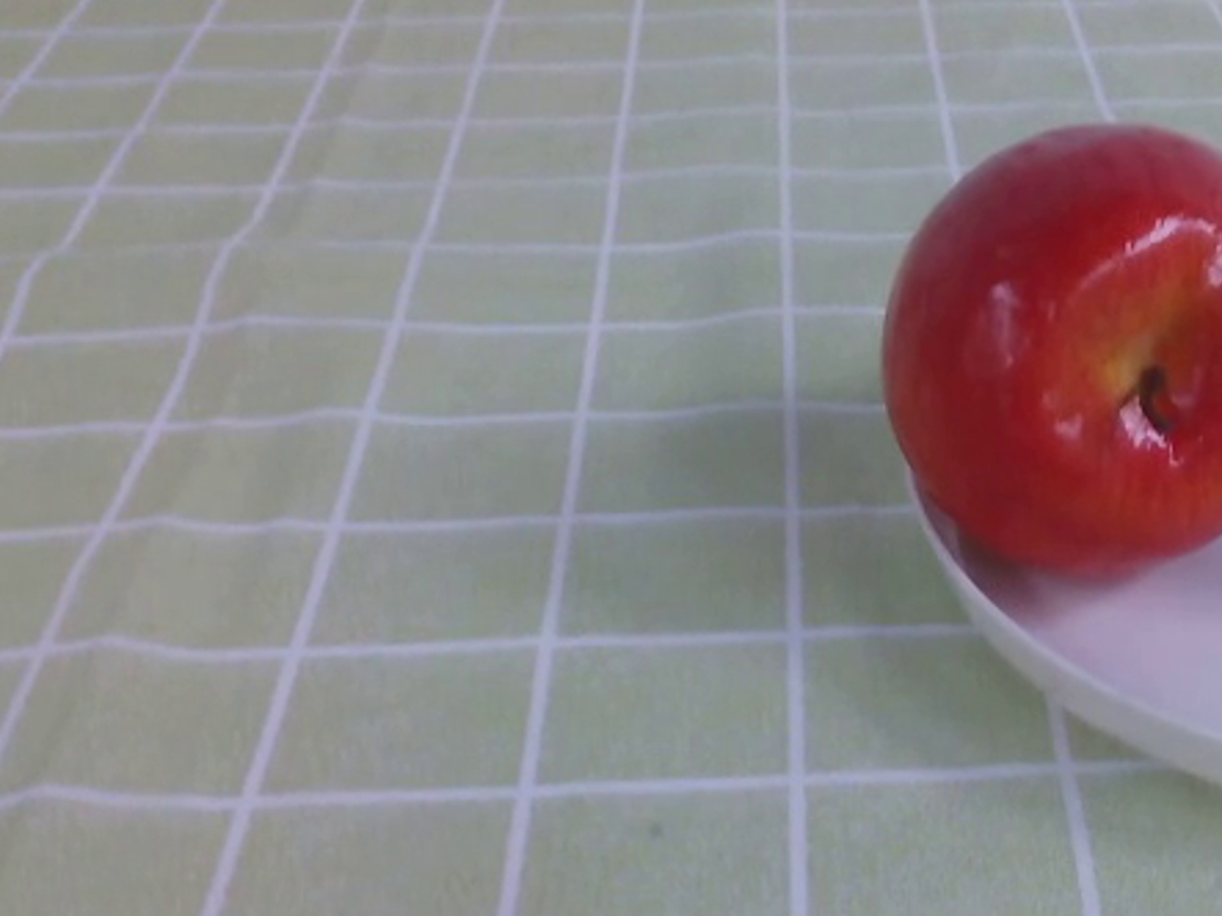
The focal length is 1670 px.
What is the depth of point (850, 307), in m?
0.41
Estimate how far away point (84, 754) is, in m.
0.30
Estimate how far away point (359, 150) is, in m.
0.48
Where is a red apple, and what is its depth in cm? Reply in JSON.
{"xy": [1102, 315], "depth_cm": 28.0}
